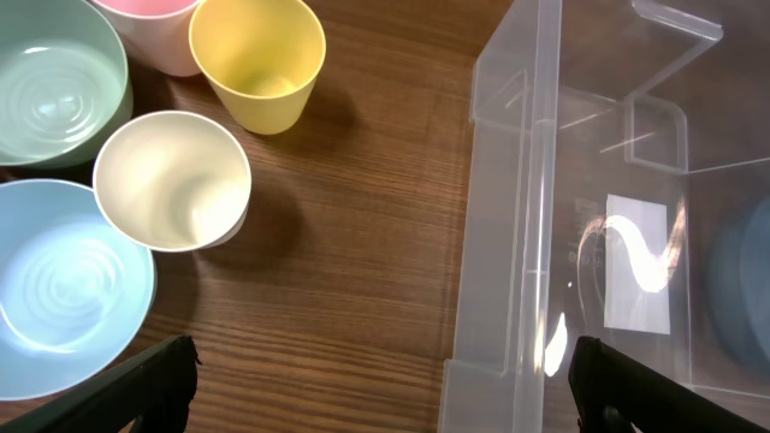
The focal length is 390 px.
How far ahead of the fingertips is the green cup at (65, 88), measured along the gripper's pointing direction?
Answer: 21.4 centimetres
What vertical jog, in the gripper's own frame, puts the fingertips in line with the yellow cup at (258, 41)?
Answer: 6.3 centimetres up
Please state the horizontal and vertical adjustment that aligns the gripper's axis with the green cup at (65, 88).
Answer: 22.6 centimetres left and 3.4 centimetres up
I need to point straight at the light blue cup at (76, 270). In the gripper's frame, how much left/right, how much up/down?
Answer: 20.3 centimetres left and 7.1 centimetres down
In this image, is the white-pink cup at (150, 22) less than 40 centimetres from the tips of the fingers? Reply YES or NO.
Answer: YES
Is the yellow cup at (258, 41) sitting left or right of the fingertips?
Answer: left
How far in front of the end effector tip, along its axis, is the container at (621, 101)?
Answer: 33.4 centimetres
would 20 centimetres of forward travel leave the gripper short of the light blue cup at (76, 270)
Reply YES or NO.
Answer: NO
